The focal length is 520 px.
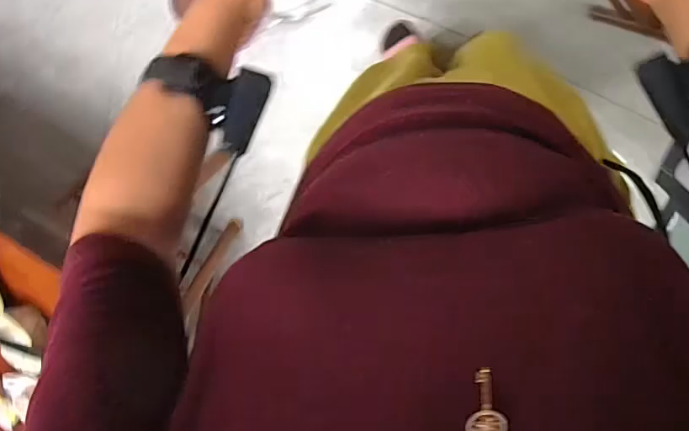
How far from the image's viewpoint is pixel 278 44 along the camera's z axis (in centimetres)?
128.1

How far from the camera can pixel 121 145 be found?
0.353 meters

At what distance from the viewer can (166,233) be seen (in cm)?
35.7

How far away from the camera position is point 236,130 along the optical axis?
412mm

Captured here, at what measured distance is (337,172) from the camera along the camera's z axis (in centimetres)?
35.1

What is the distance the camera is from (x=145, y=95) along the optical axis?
370mm

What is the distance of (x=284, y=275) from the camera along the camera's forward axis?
0.280m

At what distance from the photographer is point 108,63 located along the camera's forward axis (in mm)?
1436
